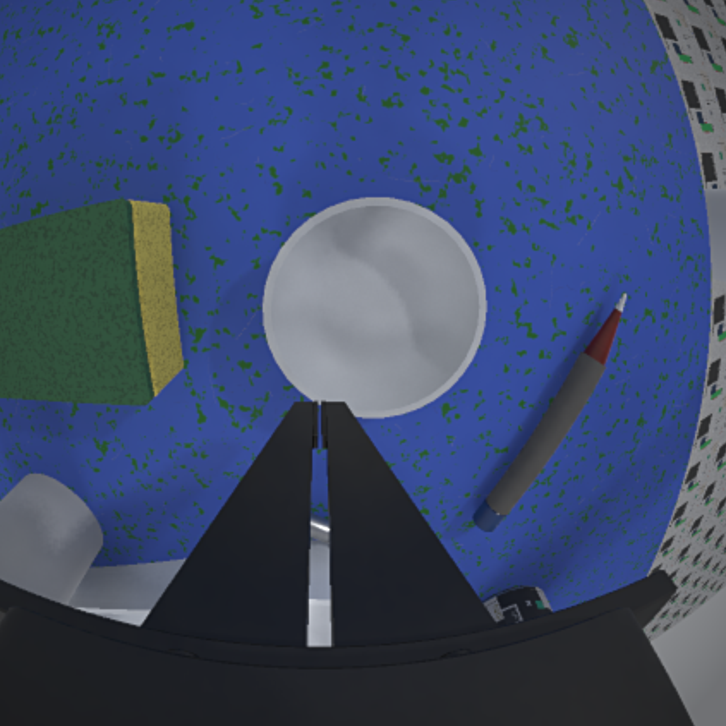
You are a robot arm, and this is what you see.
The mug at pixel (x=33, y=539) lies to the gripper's left.
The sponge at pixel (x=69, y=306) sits 0.099 meters from the gripper's fingertips.
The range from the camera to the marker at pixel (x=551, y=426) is 0.156 meters.
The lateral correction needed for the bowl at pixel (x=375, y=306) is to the right.
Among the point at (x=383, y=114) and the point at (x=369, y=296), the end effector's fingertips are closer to the point at (x=369, y=296).
